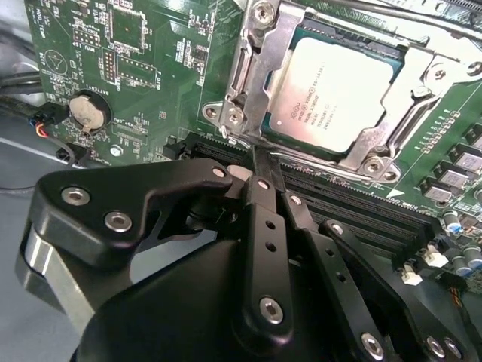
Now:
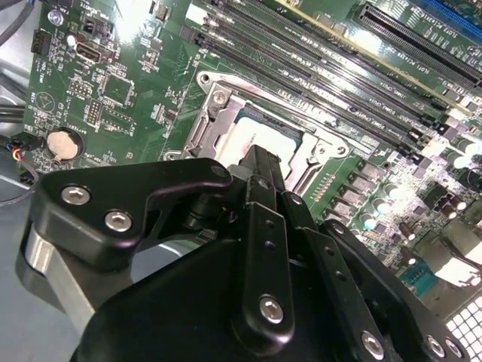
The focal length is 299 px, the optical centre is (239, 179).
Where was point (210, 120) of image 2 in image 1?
[254, 51]
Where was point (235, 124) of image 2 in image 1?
[291, 51]
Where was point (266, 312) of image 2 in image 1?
on the gripper
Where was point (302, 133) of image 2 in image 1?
[404, 49]
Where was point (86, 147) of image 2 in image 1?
[113, 111]
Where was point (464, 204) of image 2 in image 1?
out of view
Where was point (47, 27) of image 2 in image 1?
out of view
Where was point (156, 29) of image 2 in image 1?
out of view
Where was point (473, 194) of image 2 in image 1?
out of view
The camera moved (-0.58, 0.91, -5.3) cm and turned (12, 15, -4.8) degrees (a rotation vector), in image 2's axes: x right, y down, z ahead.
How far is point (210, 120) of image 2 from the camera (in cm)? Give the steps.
Same point in image 1: (254, 51)
Lens distortion: small
With the camera's turn undone = (254, 51) rotated by (-12, -15, 4.8) degrees = (184, 117)
Parallax in x = 184 − 210 = -26 px
Pixels from centre = 184 − 239 = -55 px
Depth = (focal length × move right − pixels from centre × move ahead) / parallax = (299 × (-0.58) − (-55) × (-5.3)) / (-26) = (-173.42 − 291.5) / (-26) = -464.92 / (-26) = 17.9 cm
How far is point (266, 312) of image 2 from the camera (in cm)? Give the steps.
Same point in image 1: it moves with the camera, so can't triangulate
Estimated depth ≈ 6.2 cm
